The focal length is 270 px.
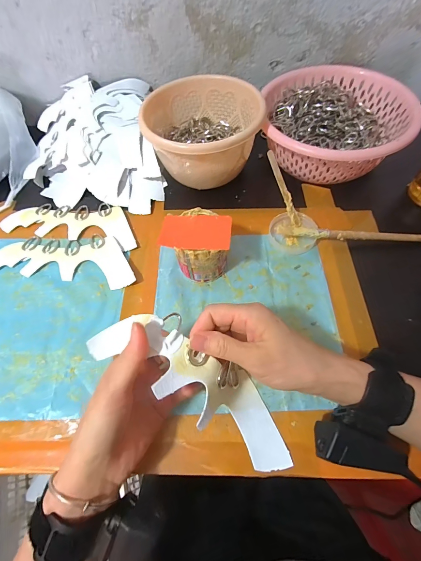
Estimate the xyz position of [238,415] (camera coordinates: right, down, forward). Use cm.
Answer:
(2.8, 13.5, 27.4)

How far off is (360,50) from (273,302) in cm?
45.9

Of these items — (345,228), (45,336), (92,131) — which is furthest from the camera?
(92,131)

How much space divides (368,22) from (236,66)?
8.21 inches

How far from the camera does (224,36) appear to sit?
44.8cm

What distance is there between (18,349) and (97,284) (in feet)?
0.390

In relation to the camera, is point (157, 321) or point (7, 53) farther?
point (7, 53)

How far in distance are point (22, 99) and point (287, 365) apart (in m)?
0.665

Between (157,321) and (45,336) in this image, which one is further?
(45,336)

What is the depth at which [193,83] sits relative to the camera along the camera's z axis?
0.433 metres

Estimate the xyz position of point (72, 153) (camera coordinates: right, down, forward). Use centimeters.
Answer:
(-22.6, -21.0, 45.1)

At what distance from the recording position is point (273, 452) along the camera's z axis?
10.46 inches

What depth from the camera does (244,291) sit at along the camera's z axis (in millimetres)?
354

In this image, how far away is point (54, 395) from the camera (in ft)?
0.996

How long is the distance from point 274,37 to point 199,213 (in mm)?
354

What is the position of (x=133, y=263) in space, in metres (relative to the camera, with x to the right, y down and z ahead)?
(-0.109, -0.023, 0.386)

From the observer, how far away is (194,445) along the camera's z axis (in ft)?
0.902

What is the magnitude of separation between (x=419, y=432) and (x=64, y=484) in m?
0.282

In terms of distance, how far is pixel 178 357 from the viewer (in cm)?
23.5

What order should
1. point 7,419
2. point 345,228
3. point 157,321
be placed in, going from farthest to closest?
point 345,228 > point 7,419 > point 157,321

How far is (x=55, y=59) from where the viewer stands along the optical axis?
1.581ft

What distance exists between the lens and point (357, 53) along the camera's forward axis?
0.461m

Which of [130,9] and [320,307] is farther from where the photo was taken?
[130,9]
